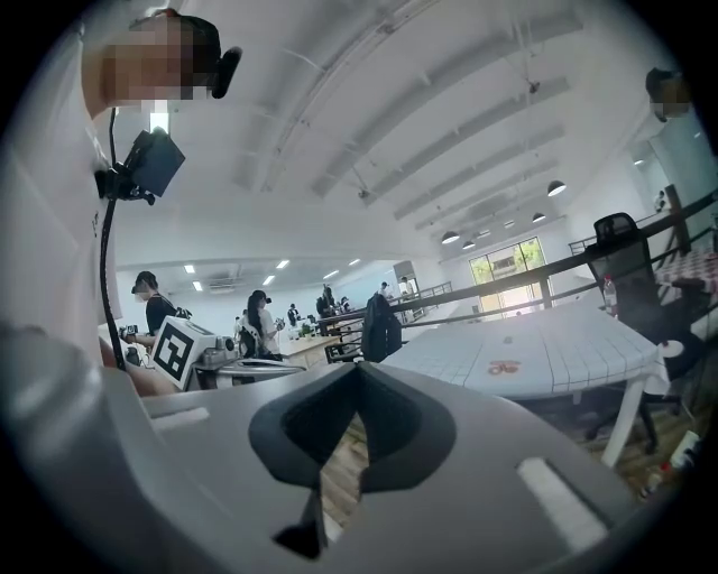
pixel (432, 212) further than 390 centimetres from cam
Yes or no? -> Yes.
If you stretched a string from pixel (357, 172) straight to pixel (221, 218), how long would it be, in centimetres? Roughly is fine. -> It comes to 262 centimetres.
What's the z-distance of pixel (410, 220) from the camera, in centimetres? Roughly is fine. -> It's 525 centimetres away.
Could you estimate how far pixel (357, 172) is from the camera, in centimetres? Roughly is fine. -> The camera is 306 centimetres from pixel (357, 172).
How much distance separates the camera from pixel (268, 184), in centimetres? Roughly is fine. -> 247 centimetres.
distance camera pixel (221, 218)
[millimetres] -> 2198 millimetres from the camera.
